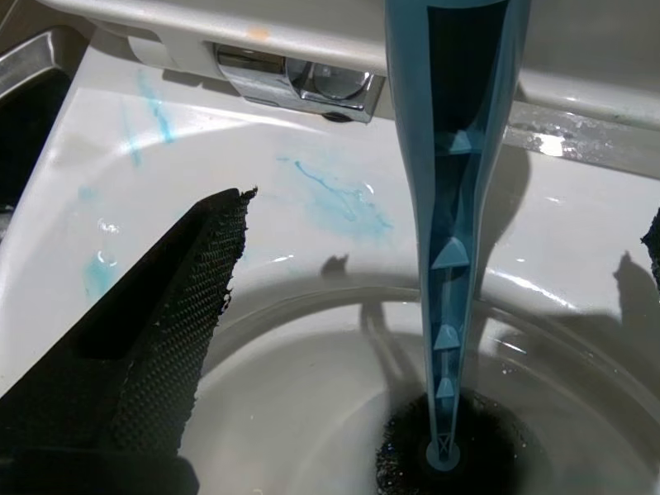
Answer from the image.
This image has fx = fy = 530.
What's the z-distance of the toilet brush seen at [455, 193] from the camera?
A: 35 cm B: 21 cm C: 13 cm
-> C
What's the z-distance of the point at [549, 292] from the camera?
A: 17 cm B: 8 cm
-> A
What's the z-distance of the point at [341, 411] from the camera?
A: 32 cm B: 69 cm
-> A
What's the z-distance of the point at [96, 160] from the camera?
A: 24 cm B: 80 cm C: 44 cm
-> A
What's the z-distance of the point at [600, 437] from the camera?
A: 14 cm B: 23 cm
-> B
